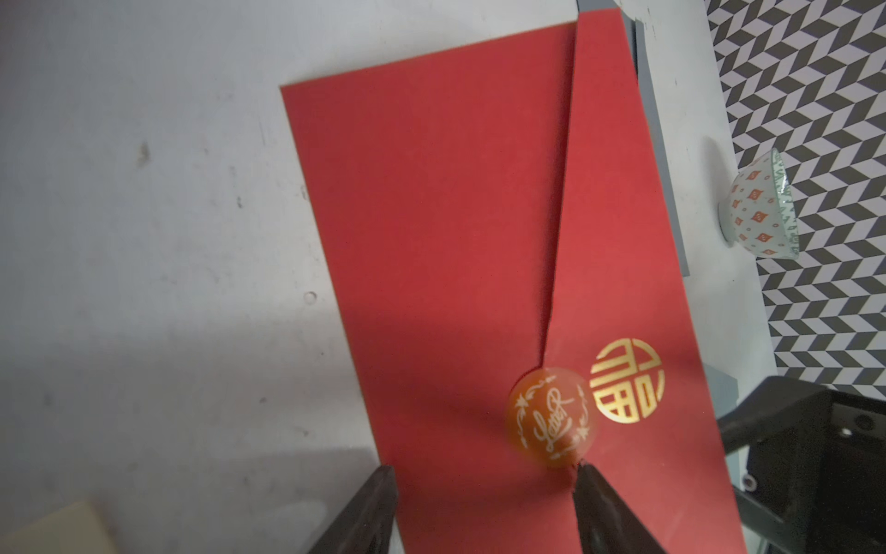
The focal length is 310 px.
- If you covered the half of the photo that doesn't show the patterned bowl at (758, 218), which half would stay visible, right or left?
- right
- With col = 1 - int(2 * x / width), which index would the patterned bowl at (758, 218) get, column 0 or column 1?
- column 0
